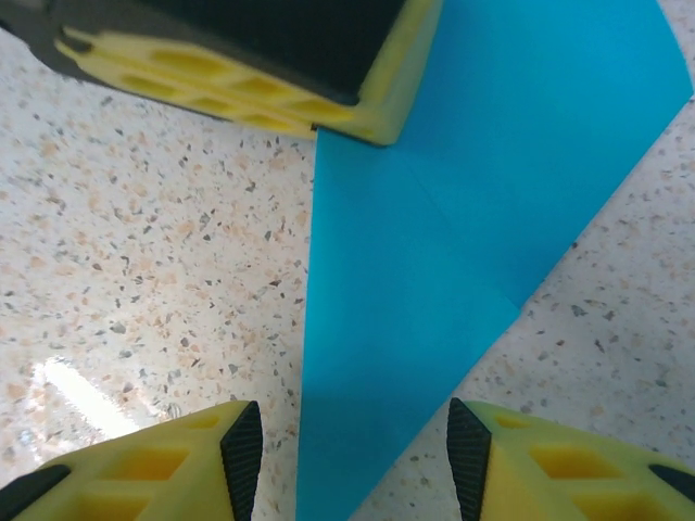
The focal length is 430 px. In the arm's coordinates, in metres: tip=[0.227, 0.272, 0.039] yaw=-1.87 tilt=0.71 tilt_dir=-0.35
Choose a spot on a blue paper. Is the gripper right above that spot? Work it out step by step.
Blue paper: pixel (546, 97)
Spot straight below the gripper: (350, 410)
Offset right in the image ≈ 0.067 m
Offset up in the image ≈ 0.100 m
Image right, in the arm's axes = (cos(yaw), sin(yaw)) = (cos(-1.87), sin(-1.87)) = (-0.295, -0.956)
Image up, in the arm's axes = (-sin(yaw), cos(yaw)) = (0.956, -0.295)
Move = offset right · image right + offset up · image up = 0.067 · (-0.295, -0.956) + 0.100 · (0.956, -0.295) = (0.076, -0.094) m
Target = tip + move = (0.227, 0.272) + (0.076, -0.094) = (0.303, 0.178) m
Distance to move = √(0.076² + (-0.094)²) = 0.121 m
Lined up (within 0.02 m)? 0.121 ≥ 0.02, so no
